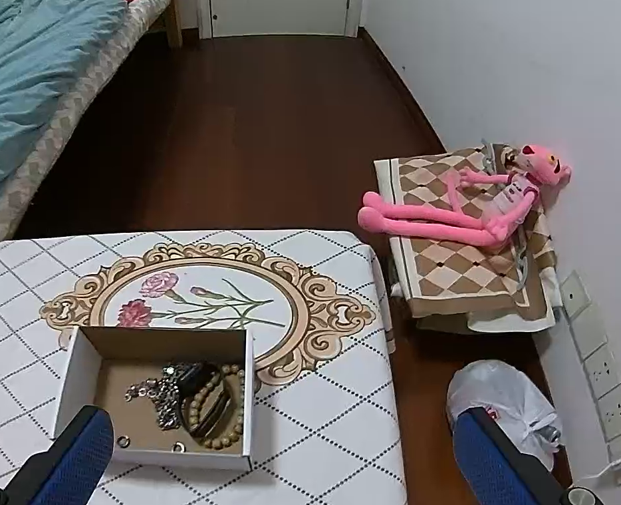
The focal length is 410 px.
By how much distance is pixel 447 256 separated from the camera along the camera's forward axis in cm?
83.6

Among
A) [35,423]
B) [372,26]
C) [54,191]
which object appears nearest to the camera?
[35,423]

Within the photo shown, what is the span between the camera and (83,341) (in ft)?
1.164

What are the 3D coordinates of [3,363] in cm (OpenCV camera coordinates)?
(-36.6, 12.5, 37.7)

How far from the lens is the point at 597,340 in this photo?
642 mm

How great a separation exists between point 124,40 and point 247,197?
676 mm

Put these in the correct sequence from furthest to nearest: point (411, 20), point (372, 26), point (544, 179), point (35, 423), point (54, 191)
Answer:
1. point (372, 26)
2. point (411, 20)
3. point (54, 191)
4. point (544, 179)
5. point (35, 423)

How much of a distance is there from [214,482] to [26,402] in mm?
233

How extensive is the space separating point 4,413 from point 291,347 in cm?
34.2

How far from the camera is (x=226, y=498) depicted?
321 millimetres

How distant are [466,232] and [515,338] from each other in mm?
324

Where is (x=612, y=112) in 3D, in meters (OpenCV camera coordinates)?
(0.557, -0.272, 0.572)

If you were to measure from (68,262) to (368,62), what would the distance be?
194.8 centimetres

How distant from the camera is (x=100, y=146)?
4.590 ft

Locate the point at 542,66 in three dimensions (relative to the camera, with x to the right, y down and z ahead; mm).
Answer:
(529, -433, 759)

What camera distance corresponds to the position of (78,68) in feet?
2.648

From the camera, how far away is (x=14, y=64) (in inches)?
26.23

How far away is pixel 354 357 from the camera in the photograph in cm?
42.8

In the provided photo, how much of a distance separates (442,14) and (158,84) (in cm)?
129.0

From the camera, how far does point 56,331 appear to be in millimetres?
416

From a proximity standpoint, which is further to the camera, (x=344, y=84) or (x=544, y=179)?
(x=344, y=84)

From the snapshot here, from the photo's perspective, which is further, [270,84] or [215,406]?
[270,84]

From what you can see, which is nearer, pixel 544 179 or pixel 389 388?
pixel 389 388
